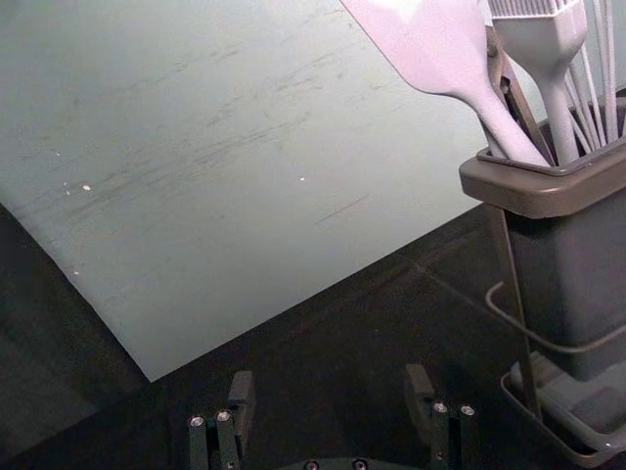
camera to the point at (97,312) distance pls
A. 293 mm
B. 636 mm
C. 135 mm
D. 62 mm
B
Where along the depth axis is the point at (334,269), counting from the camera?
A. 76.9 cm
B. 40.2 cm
A
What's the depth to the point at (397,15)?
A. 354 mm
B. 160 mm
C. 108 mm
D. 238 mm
B
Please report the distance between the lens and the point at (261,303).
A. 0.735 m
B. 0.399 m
A
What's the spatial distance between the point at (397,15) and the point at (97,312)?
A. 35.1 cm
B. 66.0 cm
B
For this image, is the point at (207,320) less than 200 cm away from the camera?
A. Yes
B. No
A
